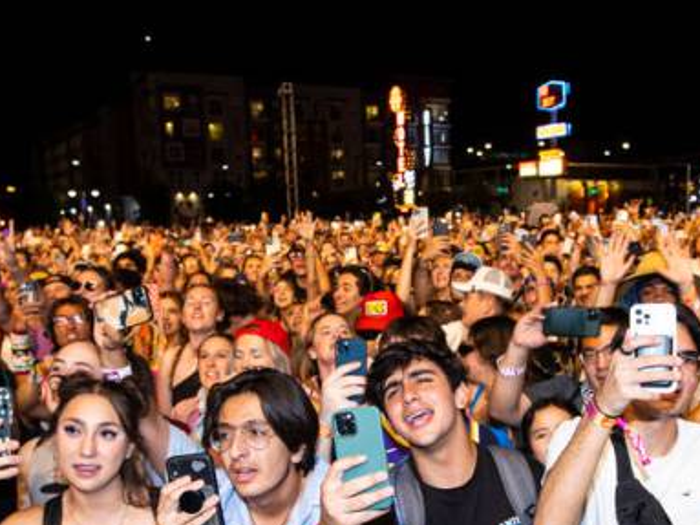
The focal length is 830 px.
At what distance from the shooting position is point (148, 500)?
321 cm

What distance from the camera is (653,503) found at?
7.98 feet

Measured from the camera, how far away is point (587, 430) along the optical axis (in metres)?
2.39

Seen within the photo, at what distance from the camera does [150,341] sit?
24.0 ft

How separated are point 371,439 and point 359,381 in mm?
631

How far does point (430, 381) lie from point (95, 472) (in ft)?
4.05

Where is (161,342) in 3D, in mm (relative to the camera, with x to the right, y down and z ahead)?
(-1518, 701, 7056)

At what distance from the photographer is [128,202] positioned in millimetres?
53896

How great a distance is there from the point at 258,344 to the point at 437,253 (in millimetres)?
6993

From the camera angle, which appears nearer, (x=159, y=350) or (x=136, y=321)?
(x=136, y=321)

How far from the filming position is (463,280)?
7234 millimetres

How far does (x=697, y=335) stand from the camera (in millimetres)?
3109

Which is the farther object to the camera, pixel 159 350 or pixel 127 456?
pixel 159 350

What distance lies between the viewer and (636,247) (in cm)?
918

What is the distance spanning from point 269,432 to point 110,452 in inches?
25.4

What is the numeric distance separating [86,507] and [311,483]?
856 mm

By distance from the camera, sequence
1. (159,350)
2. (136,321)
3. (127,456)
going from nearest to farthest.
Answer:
(127,456), (136,321), (159,350)

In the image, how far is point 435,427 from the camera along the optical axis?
2.86 metres

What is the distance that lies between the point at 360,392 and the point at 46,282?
6478 millimetres

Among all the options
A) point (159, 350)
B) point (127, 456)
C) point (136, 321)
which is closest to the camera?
point (127, 456)

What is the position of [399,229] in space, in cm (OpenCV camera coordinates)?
(120, -67, 1947)

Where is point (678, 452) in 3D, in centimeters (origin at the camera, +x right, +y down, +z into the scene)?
(111, 64, 265)
